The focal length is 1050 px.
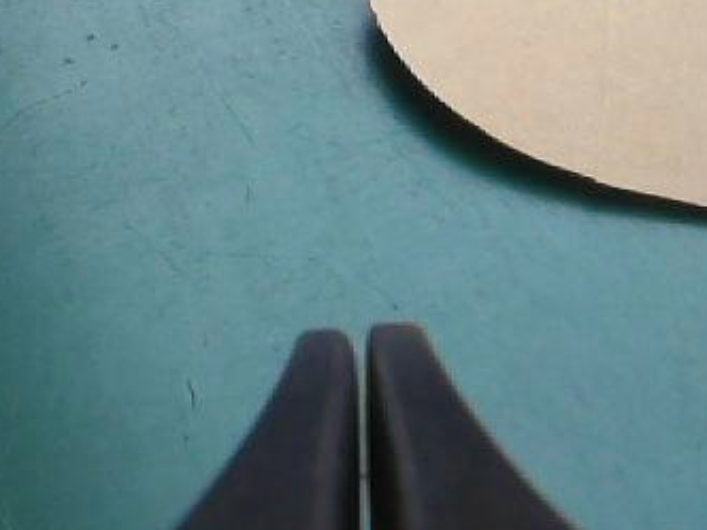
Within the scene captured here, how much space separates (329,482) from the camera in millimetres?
87

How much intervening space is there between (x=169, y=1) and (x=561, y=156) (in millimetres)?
157

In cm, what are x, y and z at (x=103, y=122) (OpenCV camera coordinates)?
(-8.5, -4.8, 35.5)

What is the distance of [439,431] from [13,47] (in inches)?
12.65

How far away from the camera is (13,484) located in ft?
0.941

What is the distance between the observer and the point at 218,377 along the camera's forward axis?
0.304 meters

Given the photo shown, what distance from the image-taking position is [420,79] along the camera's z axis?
1.201ft

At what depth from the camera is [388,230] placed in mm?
332

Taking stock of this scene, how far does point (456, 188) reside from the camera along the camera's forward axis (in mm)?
342

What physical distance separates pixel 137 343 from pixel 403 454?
0.228m

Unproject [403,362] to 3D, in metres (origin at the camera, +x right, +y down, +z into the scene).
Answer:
(0.005, 0.010, 0.108)

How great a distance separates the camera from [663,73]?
370mm

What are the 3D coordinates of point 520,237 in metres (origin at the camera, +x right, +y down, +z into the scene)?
(0.052, -0.009, 0.332)

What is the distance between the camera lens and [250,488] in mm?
87

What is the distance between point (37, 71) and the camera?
0.367 m

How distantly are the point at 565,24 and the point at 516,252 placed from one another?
0.105 meters

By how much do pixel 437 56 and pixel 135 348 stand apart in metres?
0.150

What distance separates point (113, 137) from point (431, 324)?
12.5 cm
